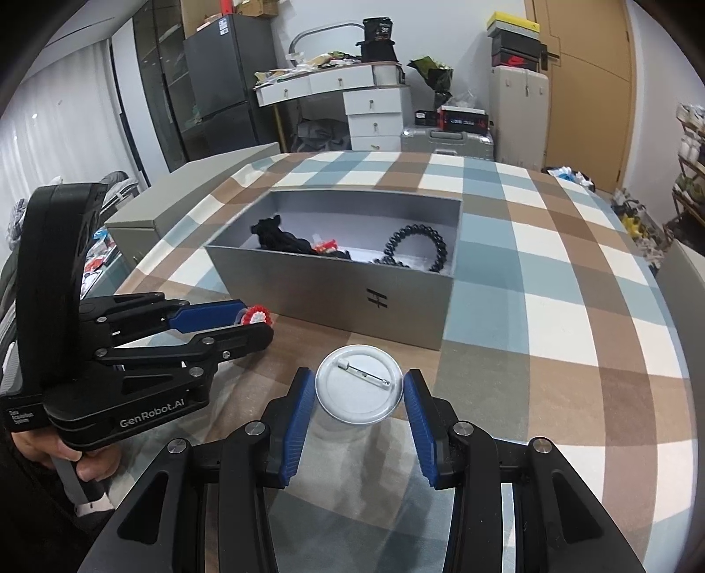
Find the real distance, not the image one, between point (436,482) and the white round pin badge near (359,384). Answer in m.
Answer: Somewhere around 0.068 m.
In this picture, how far from the camera is point (322,448)? Answer in m.
Answer: I'd estimate 0.138 m.
Which one is more distant from the lens: the white round pin badge near (359,384) or the box near (335,291)?
Answer: Probably the box.
So how far away from us is point (401,419) in this picture? Answer in m.
Answer: I'd say 0.146 m.
Which is nearer in depth, point (402,165) or point (231,110)?
Answer: Point (402,165) is in front.
What's the straight distance from point (377,274) over to the box near (335,291)? Answer in m.
Answer: It's about 0.035 m.
